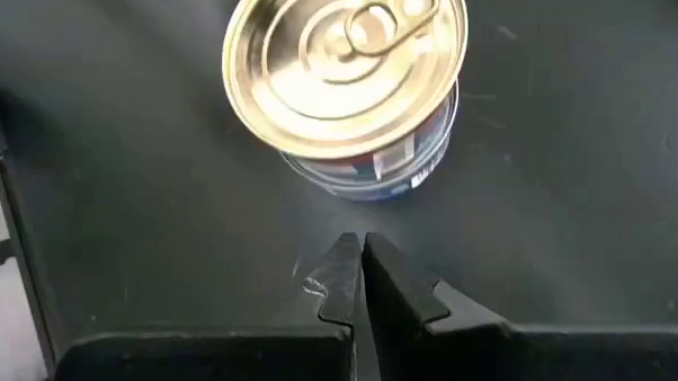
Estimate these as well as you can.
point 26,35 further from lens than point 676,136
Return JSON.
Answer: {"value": true}
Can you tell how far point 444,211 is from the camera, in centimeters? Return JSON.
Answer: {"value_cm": 17.0}
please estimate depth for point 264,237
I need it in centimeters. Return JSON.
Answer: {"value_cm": 19.0}
